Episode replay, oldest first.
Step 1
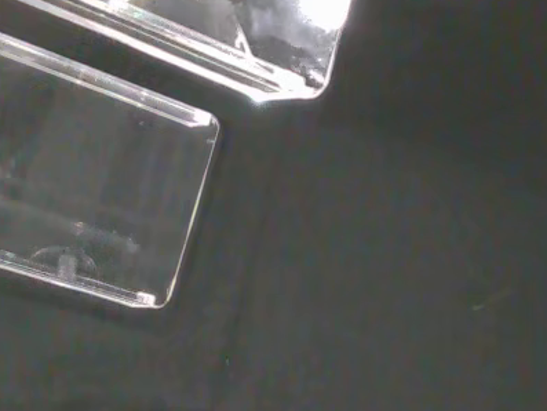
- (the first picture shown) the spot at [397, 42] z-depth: 18.0 inches
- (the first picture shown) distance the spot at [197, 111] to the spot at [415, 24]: 5.6 inches
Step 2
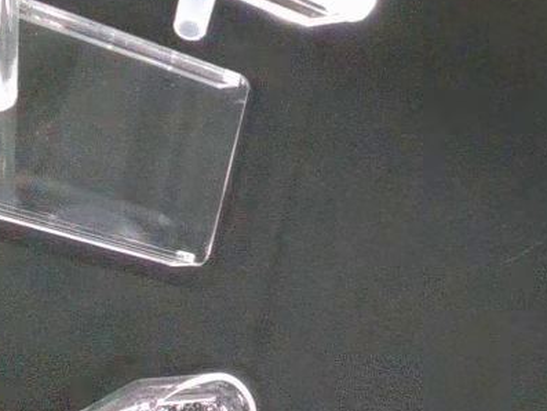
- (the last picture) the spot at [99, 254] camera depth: 14.2 inches
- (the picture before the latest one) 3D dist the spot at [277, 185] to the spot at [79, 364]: 4.9 inches
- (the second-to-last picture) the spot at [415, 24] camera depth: 18.3 inches
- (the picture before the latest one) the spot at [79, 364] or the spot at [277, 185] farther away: The spot at [277, 185]
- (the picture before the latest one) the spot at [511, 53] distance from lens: 18.9 inches
